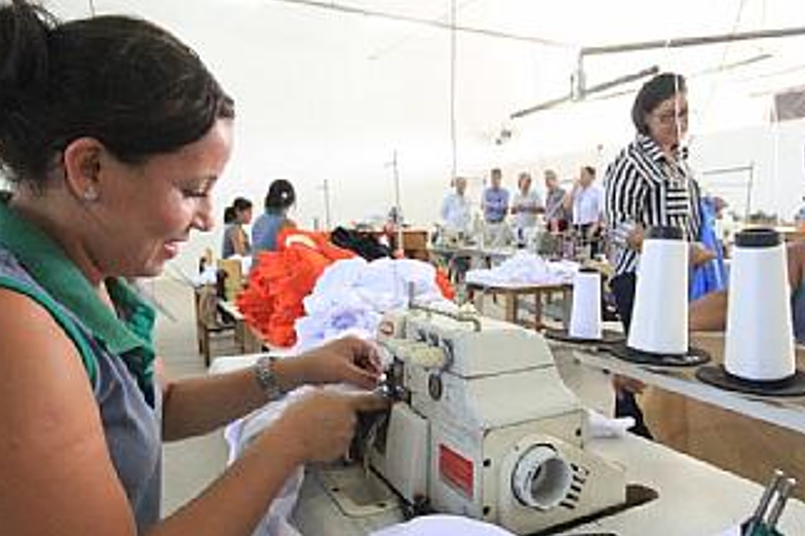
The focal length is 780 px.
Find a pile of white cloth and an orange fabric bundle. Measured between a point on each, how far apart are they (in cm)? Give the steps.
Pile of white cloth: pixel (362, 297), depth ≈ 178.8 cm
Orange fabric bundle: pixel (287, 282), depth ≈ 218.5 cm
Difference across the image ≈ 24.6 cm
Depth difference = 218.5 − 178.8 = 39.7 cm
Straight-line distance = √(difference across the image² + depth difference²) = √(24.6² + 39.7²) = 46.7 cm
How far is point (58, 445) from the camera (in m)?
0.665
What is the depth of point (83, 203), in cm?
83.6
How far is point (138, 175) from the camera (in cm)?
82.4
